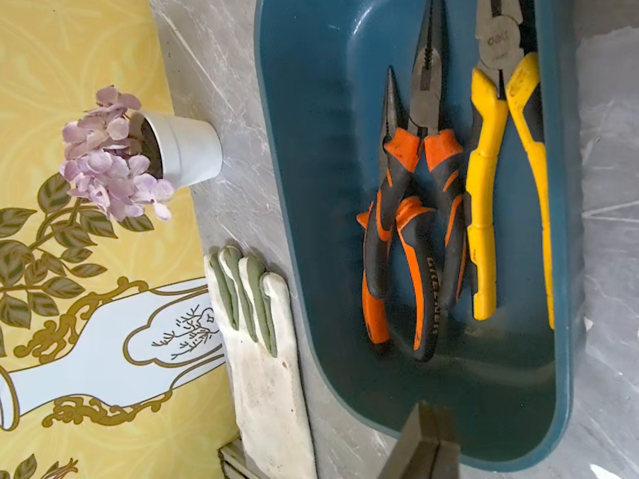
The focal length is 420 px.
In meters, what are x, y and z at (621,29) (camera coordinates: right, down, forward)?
(0.128, -0.083, 0.165)

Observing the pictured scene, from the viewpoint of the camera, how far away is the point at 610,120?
17.3 cm

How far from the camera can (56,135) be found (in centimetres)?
47.2

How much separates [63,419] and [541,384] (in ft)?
1.611

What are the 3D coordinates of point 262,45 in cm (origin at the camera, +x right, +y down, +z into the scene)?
(-2.7, -9.6, 24.1)

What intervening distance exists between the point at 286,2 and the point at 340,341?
18.4cm

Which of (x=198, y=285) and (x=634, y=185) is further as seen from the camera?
(x=198, y=285)

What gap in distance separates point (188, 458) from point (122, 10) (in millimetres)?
500

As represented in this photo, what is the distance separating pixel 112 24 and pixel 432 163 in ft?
1.357

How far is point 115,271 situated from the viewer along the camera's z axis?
51.0 cm

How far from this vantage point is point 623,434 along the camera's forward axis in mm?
190

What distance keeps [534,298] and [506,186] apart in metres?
0.059

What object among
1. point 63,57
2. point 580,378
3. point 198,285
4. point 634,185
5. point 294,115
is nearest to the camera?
point 634,185

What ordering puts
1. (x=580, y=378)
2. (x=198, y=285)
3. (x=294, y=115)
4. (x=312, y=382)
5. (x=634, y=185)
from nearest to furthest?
(x=634, y=185) < (x=580, y=378) < (x=294, y=115) < (x=312, y=382) < (x=198, y=285)

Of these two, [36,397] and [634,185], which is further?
[36,397]

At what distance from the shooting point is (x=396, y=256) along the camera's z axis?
0.274 meters

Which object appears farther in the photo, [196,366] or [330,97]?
[196,366]

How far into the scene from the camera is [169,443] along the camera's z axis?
0.560 metres

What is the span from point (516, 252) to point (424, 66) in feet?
0.348

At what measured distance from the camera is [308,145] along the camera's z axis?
26.3 centimetres

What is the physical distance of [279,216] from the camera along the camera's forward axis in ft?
1.246

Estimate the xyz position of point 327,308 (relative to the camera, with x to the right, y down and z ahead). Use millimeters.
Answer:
(7, 42, 269)

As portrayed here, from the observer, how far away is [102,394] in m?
0.511
